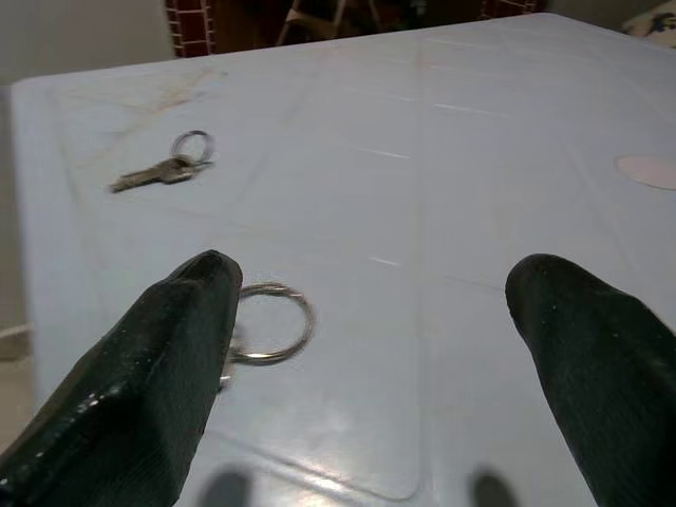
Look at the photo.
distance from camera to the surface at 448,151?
Roughly 30 cm.
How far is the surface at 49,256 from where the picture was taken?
The depth is 21 cm.
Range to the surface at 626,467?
I'd estimate 7 cm.
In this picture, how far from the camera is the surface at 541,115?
36 cm, roughly.
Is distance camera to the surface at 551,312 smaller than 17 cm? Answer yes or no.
yes
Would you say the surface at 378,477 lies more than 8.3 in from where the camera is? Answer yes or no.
no
